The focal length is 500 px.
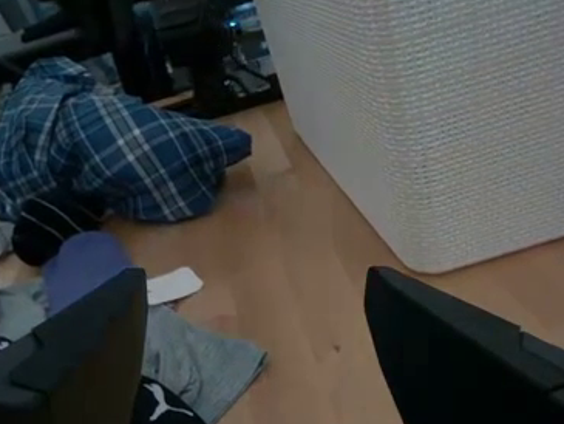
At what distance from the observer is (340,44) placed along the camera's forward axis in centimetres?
31.7

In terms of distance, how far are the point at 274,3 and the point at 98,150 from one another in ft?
0.738

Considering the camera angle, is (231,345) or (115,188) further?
(115,188)

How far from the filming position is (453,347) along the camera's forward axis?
0.079m

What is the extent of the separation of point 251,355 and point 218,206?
214mm

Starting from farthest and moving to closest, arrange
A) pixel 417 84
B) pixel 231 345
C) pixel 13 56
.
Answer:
pixel 13 56 > pixel 231 345 > pixel 417 84

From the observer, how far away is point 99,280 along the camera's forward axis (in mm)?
426

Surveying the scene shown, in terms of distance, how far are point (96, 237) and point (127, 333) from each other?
0.428 meters

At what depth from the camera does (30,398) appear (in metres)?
0.052

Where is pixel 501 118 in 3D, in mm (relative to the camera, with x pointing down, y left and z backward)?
(-53, -121, -300)

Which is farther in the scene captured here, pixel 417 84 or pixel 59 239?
pixel 59 239

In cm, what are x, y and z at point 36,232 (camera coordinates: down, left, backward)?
(2.2, 24.9, -47.7)

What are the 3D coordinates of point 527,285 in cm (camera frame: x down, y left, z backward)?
(4.6, -15.3, -34.2)

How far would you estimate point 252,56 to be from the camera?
859 mm

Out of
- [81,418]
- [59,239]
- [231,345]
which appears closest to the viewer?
[81,418]

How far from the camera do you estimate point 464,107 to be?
11.40 inches

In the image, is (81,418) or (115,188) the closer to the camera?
(81,418)

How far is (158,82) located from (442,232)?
80.9 centimetres

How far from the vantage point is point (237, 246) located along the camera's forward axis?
447 mm

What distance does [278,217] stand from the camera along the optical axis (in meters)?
0.473

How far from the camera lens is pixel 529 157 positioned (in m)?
0.320

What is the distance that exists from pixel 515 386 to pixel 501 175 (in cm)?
27.8

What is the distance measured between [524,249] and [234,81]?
0.534 metres
